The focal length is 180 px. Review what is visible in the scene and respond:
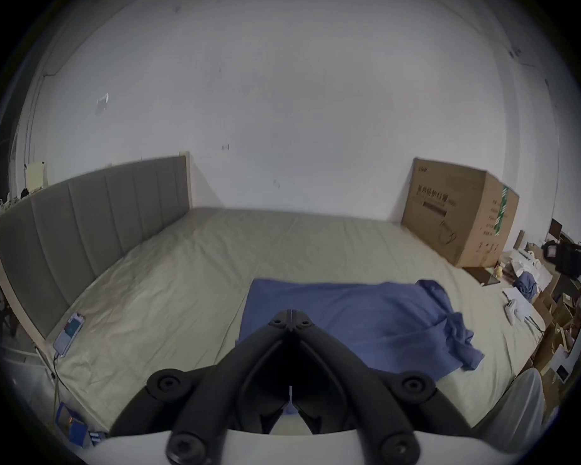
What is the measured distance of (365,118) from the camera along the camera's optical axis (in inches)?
35.63

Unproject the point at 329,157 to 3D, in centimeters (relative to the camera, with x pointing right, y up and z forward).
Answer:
(24.0, 46.1, 101.9)

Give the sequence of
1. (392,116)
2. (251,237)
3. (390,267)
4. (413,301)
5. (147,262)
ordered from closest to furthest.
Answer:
(413,301) → (147,262) → (390,267) → (251,237) → (392,116)

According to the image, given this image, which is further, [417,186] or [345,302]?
[417,186]

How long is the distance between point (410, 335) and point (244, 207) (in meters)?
1.10

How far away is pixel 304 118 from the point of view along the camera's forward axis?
3.030 ft

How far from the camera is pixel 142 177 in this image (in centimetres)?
59.0

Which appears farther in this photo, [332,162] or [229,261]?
[332,162]

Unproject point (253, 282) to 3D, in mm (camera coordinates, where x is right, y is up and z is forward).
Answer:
(-104, -141, 484)

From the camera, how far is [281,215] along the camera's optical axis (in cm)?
105.6

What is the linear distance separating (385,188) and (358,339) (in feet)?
3.47

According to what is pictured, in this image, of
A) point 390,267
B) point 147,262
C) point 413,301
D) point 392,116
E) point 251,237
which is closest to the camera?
point 413,301

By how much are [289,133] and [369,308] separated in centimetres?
98.4

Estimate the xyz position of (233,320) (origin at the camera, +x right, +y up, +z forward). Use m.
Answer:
(-0.129, -0.198, 0.361)

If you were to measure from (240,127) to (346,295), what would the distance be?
1.05 m

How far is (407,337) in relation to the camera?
318mm

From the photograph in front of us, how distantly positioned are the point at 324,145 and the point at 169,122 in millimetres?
1061

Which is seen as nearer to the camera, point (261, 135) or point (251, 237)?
point (251, 237)

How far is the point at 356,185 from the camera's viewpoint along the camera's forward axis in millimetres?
1090

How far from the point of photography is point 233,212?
1052 mm

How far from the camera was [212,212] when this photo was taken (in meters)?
1.02

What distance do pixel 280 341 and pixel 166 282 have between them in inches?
20.23

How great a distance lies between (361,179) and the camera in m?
1.07
